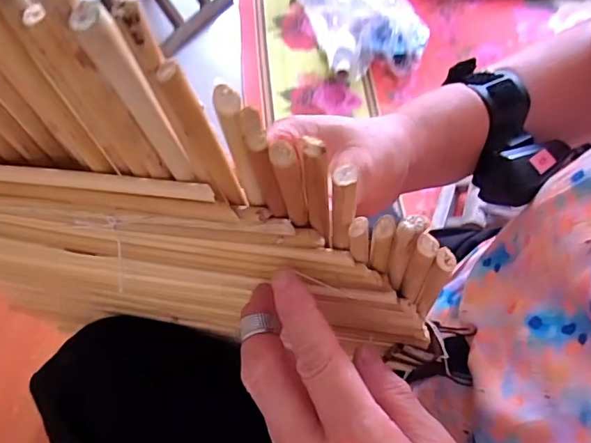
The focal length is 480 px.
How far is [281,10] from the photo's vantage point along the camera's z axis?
1304mm

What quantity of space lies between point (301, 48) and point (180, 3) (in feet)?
1.032

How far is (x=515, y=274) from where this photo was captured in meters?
0.325

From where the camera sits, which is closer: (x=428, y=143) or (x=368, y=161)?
(x=368, y=161)

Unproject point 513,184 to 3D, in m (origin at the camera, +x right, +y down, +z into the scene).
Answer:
(0.140, -0.020, 0.325)

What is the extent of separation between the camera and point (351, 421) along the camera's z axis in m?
0.172

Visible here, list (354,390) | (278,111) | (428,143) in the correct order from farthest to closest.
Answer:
(278,111)
(428,143)
(354,390)

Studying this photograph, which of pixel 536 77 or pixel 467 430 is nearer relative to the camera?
pixel 467 430

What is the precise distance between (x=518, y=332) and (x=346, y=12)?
89.6 centimetres

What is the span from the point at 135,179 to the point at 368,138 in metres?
0.137

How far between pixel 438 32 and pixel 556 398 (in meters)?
1.129

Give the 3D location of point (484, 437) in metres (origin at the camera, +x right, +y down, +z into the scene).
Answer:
(0.115, 0.133, 0.280)

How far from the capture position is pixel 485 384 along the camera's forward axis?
29.0 centimetres

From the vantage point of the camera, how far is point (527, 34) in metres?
1.272

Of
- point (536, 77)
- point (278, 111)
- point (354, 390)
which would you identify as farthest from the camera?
point (278, 111)

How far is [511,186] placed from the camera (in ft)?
1.066

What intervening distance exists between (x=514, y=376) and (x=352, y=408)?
0.157 m

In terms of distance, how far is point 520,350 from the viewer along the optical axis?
289mm

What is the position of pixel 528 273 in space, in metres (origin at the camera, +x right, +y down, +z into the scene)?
(0.147, 0.036, 0.310)

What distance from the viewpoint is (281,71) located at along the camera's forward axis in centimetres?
110.1

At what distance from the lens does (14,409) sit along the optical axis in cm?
45.3

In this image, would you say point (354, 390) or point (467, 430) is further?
point (467, 430)

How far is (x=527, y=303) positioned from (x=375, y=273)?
14.1 cm
